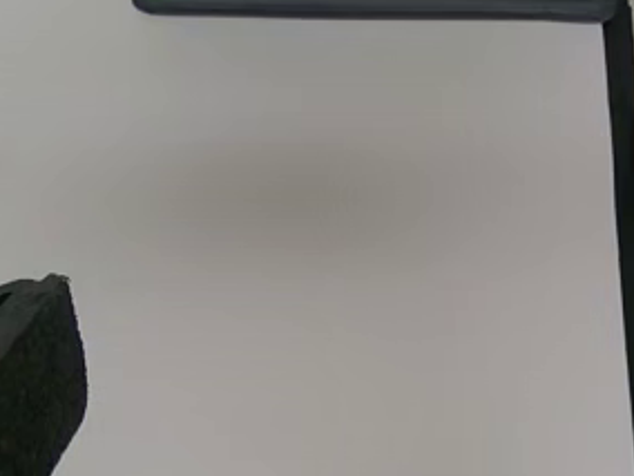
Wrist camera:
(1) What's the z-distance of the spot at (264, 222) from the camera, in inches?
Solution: Approx. 19.5 in.
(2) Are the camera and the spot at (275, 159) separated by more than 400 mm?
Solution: Yes.
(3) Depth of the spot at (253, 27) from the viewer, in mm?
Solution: Approx. 554 mm.
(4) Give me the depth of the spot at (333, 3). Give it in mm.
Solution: Approx. 540 mm.
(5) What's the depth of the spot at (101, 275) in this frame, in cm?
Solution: Approx. 49.4 cm.
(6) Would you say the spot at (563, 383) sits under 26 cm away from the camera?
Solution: No.
